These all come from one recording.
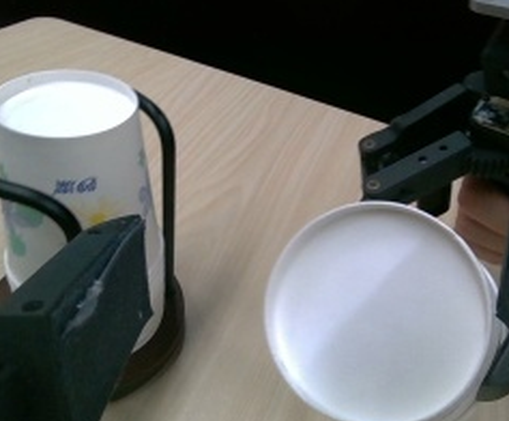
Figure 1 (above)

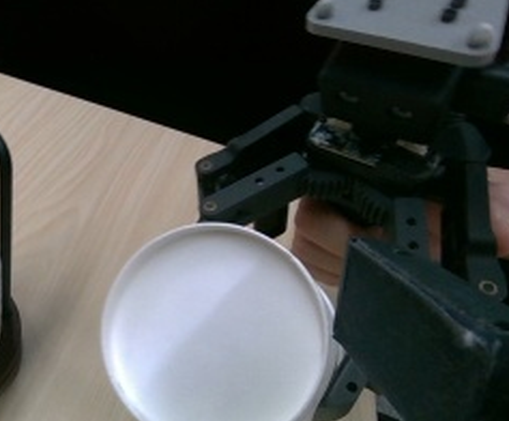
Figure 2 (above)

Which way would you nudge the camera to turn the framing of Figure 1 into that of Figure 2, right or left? right
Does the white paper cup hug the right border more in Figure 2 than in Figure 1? no
